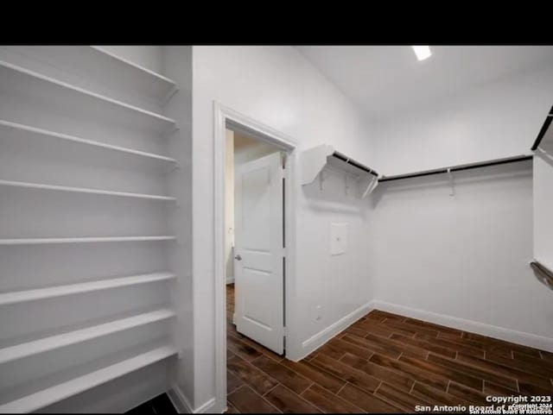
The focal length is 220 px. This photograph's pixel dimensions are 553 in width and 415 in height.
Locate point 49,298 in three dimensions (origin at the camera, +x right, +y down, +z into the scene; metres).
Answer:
(-1.23, 0.50, 1.20)

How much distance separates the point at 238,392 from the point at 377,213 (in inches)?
127

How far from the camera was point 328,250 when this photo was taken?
2471 mm

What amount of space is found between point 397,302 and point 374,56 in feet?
10.1

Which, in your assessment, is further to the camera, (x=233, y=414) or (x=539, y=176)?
(x=539, y=176)

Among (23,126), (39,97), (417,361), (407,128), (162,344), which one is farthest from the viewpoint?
(407,128)

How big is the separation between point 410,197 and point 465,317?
1573 millimetres

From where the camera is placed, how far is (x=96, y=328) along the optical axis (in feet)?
4.15

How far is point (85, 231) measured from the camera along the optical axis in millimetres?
1332

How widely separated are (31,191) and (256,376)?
1.94 meters

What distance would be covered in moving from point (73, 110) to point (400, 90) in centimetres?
312

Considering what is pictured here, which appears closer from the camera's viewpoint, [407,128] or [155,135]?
[155,135]

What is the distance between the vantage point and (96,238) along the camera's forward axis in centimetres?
119

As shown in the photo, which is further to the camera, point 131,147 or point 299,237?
point 299,237

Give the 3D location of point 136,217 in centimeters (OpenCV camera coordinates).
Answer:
(-96, 7, 152)

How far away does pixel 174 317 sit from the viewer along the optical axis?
1.50 metres

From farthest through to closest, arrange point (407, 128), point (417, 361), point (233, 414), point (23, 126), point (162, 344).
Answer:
point (407, 128), point (417, 361), point (162, 344), point (23, 126), point (233, 414)

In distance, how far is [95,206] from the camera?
4.50 ft

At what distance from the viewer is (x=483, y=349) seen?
2.21 metres

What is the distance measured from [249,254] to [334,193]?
1.22 meters

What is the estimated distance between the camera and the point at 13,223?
44.7 inches

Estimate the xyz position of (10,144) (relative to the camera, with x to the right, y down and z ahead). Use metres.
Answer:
(-1.37, -0.33, 1.14)

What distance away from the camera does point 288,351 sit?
2082 millimetres
